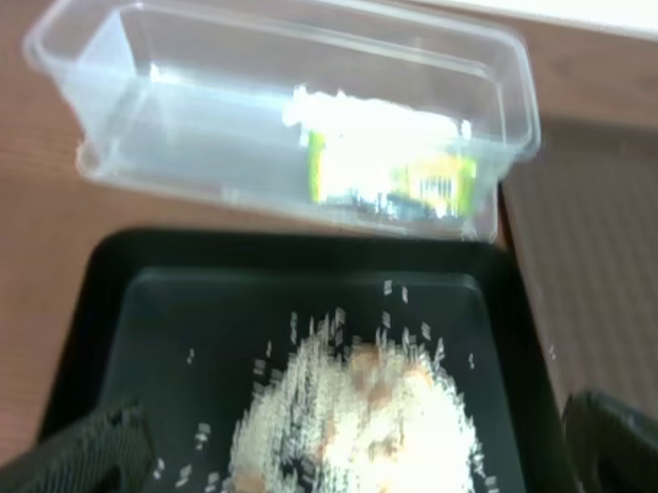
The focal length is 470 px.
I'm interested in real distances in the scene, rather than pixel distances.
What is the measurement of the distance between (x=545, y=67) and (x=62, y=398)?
53.8 cm

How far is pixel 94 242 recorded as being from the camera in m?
0.338

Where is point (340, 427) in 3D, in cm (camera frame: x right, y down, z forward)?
(0.7, 10.7, 27.6)

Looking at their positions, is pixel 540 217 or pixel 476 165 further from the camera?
pixel 540 217

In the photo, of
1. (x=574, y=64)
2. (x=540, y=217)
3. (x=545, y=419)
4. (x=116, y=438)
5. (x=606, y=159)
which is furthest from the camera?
(x=574, y=64)

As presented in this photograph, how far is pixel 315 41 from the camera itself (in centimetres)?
38.5

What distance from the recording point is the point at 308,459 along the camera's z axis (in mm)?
267

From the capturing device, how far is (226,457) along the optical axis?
265 millimetres

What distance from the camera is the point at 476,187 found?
12.90 inches

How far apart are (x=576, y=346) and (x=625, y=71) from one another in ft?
1.238

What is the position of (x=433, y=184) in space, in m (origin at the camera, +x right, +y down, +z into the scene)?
(0.077, -0.046, 0.341)

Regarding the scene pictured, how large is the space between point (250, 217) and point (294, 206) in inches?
1.34

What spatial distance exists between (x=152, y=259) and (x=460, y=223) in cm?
22.8

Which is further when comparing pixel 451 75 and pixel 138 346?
pixel 451 75

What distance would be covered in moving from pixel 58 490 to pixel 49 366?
9.96 inches

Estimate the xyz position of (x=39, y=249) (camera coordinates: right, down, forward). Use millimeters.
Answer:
(-198, 2, 332)

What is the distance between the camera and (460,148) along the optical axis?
284 mm

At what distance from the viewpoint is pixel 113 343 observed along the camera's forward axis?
295 mm

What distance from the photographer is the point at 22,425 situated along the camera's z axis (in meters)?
0.269

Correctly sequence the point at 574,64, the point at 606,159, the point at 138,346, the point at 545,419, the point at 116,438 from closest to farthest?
the point at 116,438 → the point at 545,419 → the point at 138,346 → the point at 606,159 → the point at 574,64

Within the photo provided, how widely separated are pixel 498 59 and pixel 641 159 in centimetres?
19.7

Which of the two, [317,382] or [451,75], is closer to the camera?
[317,382]

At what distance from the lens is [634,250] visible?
373 mm
